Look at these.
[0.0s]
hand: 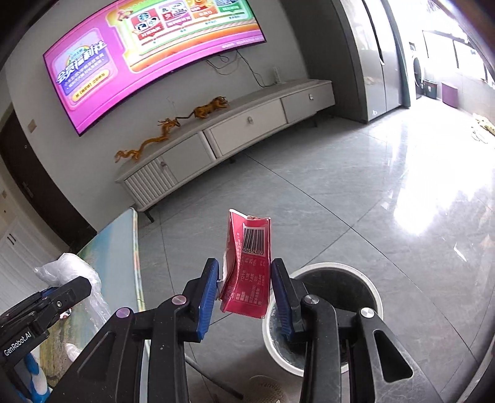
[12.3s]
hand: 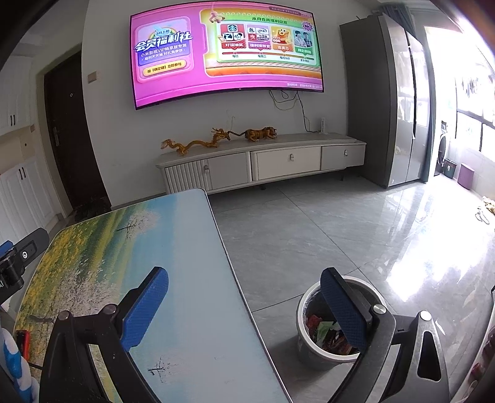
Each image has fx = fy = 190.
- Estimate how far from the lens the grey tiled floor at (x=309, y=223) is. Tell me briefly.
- 1.119 metres from the camera.
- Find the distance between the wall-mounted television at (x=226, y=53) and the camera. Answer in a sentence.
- It's about 0.993 metres away.
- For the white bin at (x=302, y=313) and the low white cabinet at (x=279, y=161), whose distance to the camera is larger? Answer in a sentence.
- That's the low white cabinet.
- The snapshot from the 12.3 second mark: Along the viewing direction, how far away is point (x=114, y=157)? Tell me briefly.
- Somewhere near 1.216 metres.
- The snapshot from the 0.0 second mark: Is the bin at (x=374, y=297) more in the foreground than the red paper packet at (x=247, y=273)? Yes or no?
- no
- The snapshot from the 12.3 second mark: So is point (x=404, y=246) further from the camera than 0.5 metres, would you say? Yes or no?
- yes
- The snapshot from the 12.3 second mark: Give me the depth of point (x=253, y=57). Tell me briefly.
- 1.054 metres, roughly.
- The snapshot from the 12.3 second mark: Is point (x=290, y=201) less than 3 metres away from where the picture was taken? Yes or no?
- yes
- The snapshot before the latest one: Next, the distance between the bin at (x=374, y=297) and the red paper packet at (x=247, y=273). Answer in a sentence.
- That's roughly 0.332 metres.
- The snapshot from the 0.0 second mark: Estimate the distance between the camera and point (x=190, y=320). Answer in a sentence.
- It's about 0.069 metres away.
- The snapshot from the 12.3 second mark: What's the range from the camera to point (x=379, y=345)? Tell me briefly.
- Looks like 0.043 metres.
